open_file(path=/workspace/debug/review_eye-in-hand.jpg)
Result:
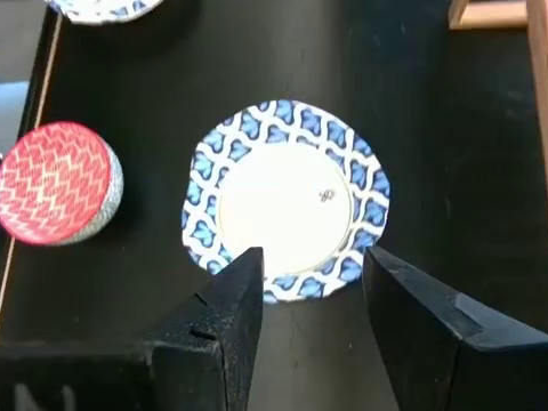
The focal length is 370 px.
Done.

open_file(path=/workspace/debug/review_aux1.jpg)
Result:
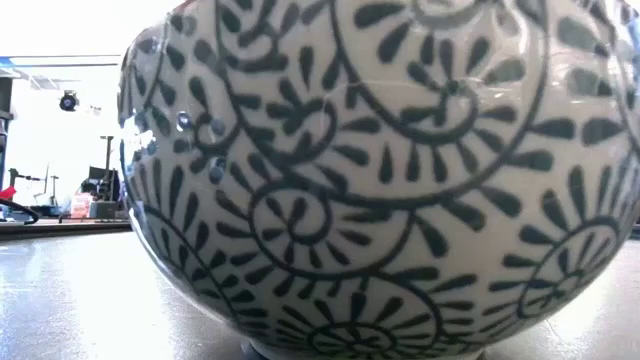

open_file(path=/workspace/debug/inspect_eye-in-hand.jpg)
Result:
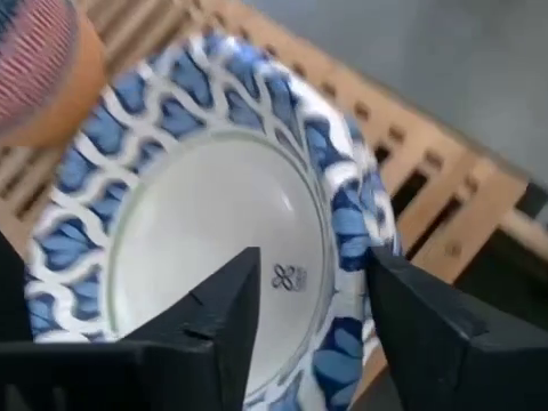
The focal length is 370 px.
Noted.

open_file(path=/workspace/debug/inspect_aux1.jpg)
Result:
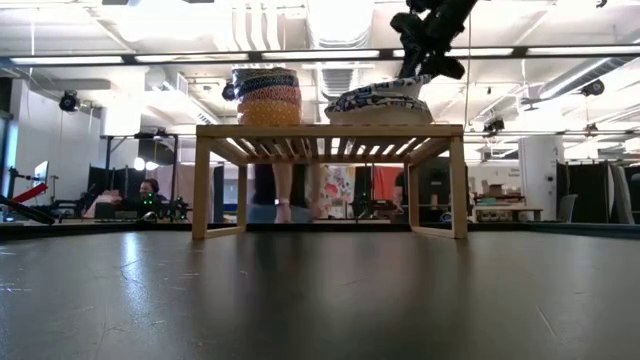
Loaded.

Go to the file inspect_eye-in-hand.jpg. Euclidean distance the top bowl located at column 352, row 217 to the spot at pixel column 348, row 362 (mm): 45
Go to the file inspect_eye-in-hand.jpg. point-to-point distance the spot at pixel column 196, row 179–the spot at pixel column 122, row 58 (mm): 160
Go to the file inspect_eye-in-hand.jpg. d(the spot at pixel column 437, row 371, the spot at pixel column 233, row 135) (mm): 157
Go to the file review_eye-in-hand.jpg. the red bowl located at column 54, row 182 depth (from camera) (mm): 361
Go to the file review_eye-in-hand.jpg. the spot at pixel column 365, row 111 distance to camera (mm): 378
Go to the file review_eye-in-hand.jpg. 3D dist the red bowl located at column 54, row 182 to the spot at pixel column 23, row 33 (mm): 1926
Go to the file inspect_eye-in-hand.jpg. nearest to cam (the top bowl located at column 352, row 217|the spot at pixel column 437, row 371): spot at pixel column 437, row 371
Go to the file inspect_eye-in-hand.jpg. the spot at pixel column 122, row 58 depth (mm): 305
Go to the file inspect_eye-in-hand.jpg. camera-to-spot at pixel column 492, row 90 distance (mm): 1203
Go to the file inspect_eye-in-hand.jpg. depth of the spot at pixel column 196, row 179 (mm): 214
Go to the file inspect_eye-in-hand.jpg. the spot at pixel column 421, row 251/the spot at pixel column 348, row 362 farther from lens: spot at pixel column 421, row 251
